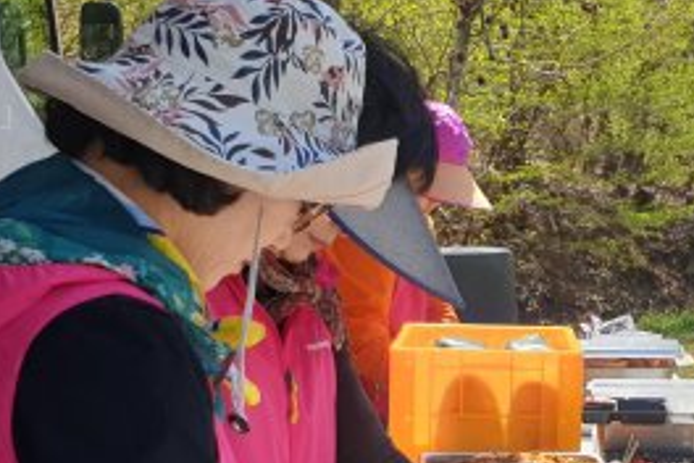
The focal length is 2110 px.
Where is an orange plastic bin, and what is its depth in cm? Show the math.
Position in the image: (485, 390)
Edges: (390, 390), (582, 390)
Span in pixels = 582 − 390 = 192 px
True span ≈ 34.8 cm
Depth = focal length × true span / span in pixels = 2110 × 34.8 / 192 = 382.4 cm
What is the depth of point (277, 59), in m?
2.130
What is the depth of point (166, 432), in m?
1.975
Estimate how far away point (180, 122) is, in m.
2.073
